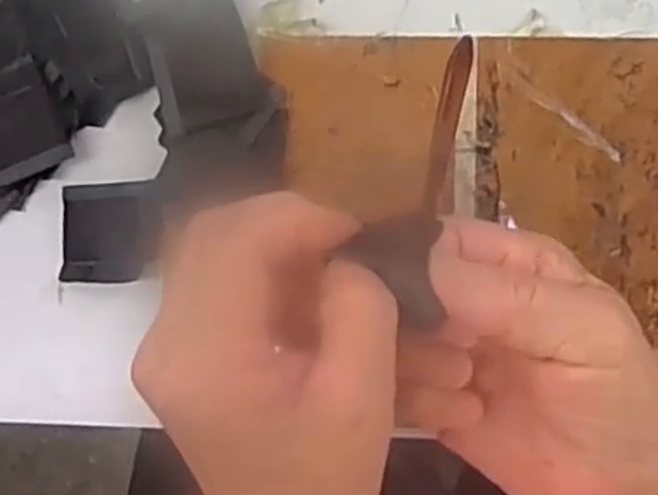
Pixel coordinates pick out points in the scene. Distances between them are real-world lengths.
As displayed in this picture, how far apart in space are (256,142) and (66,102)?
93 mm

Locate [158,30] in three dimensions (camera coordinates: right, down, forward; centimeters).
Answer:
(-8.0, -10.2, 39.2)

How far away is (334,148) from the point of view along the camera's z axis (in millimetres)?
389

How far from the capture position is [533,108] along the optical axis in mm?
387

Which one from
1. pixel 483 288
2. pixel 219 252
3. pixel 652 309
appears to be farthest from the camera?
pixel 652 309

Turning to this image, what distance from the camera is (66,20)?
394mm

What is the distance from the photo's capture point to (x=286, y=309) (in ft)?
0.71

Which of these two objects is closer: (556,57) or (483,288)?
(483,288)

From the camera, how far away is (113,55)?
395mm

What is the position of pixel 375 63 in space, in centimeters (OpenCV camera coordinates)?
(2.2, -8.6, 39.2)

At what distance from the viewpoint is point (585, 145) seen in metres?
0.38

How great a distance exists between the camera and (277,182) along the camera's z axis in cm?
38.9

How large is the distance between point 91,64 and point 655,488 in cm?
29.8

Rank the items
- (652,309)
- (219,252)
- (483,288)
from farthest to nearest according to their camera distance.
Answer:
1. (652,309)
2. (483,288)
3. (219,252)

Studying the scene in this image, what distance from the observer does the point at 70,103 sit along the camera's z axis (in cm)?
39.3

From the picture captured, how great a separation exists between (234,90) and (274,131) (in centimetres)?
2.7

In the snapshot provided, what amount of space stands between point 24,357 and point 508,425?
0.24 metres

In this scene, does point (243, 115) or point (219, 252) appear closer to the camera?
point (219, 252)

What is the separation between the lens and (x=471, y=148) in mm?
386

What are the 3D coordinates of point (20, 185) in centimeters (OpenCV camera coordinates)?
(-14.9, -3.0, 40.0)

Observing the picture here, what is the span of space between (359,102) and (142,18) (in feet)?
0.36

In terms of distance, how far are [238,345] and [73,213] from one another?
0.715 feet
